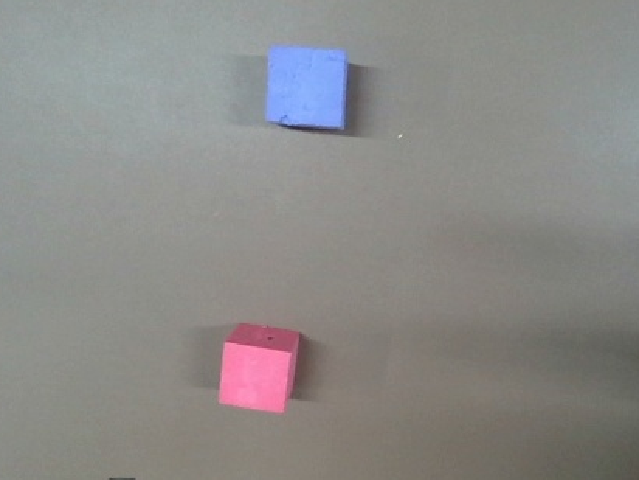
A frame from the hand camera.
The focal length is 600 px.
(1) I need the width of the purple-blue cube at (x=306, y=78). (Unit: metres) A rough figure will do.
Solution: approximately 0.06 m
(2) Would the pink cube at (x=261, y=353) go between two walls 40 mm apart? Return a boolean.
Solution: false
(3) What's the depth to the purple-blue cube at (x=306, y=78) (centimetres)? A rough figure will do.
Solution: approximately 47 cm
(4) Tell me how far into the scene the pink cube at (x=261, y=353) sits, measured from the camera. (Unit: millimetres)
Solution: approximately 529 mm
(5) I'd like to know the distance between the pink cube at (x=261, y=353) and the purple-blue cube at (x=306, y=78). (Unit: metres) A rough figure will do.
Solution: approximately 0.23 m
